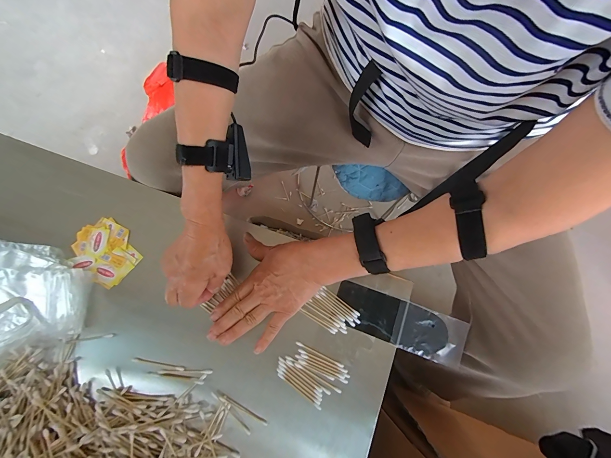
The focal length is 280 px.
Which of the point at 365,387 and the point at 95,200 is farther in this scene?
the point at 95,200

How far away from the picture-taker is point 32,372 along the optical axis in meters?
0.36

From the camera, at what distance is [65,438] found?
339 millimetres

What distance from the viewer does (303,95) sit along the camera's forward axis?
400 millimetres

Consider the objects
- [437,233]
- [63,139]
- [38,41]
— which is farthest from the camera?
[38,41]

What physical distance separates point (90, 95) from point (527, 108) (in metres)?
1.29

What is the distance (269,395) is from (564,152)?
0.40 m

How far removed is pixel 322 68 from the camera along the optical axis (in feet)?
1.29

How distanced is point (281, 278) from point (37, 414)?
1.125 ft

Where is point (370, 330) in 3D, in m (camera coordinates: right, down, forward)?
(0.093, 0.145, 0.400)

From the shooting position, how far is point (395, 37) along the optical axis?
214 millimetres

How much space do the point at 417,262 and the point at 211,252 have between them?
0.758ft

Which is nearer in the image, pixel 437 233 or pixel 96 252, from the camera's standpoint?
pixel 437 233

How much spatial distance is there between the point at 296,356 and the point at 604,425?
1.12 meters

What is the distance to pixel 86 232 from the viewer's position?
416 millimetres

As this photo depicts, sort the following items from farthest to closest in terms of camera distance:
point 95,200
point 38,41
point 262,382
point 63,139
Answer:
point 38,41 → point 63,139 → point 95,200 → point 262,382

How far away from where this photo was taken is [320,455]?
364mm

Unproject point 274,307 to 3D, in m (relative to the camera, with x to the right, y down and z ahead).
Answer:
(-0.041, 0.103, 0.371)

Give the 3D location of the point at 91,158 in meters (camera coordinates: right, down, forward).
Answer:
(-0.706, -0.234, 0.928)

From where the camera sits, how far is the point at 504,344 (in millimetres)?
390

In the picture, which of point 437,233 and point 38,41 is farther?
point 38,41

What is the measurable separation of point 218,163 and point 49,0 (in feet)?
4.70

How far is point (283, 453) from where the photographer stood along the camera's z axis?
1.189 ft
